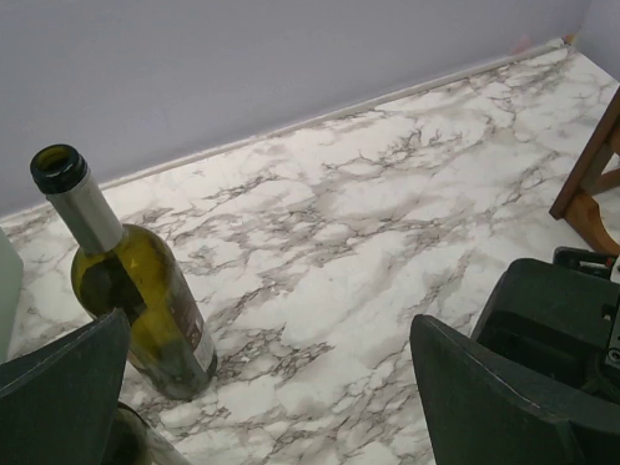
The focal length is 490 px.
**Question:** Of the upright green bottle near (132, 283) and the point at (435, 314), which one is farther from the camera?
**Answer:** The point at (435, 314) is farther.

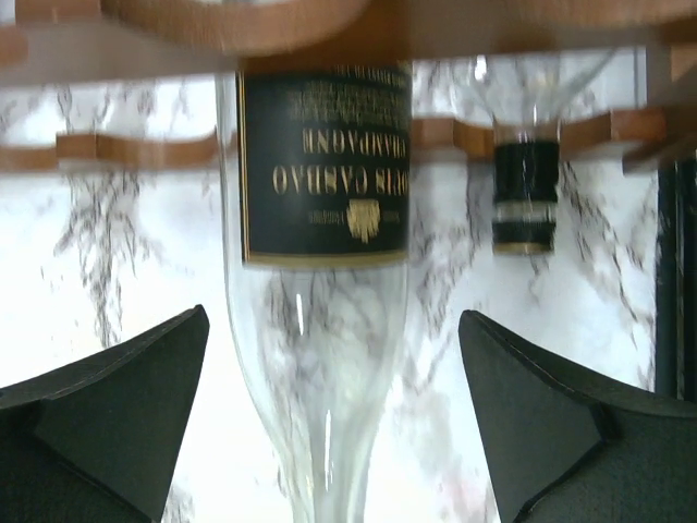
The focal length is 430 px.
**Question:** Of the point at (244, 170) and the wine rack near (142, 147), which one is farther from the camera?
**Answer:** The wine rack near (142, 147) is farther.

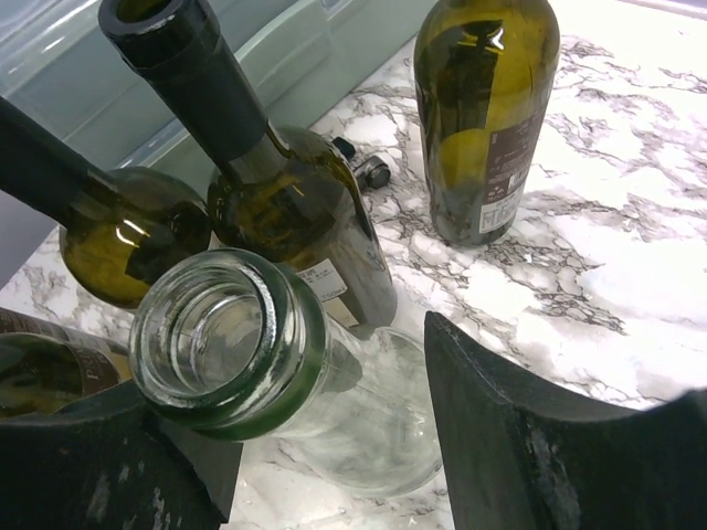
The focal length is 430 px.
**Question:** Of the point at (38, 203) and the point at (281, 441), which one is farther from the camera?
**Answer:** The point at (281, 441) is farther.

